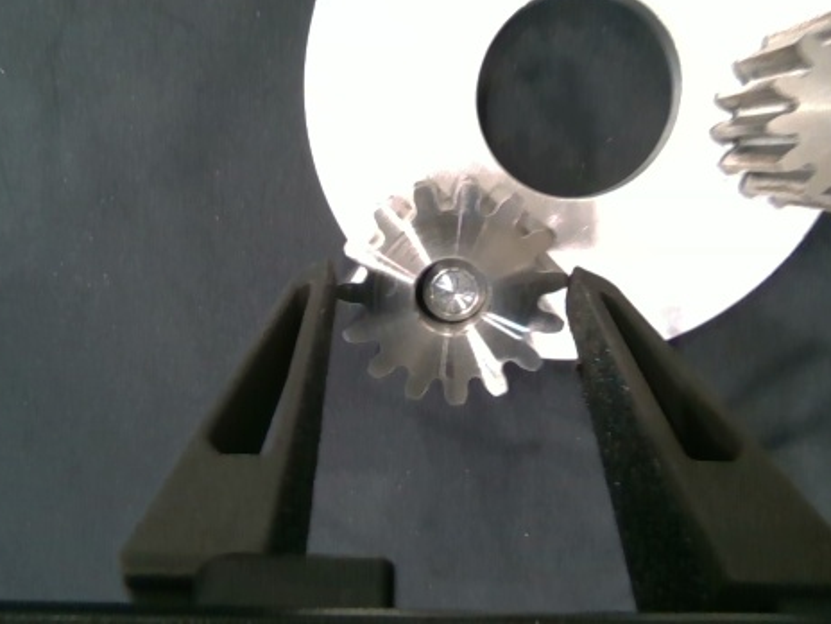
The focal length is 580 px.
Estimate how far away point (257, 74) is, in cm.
15.2
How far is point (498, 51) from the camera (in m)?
0.150
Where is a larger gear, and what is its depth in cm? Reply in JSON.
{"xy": [454, 305], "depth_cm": 12.4}
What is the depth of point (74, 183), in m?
0.161
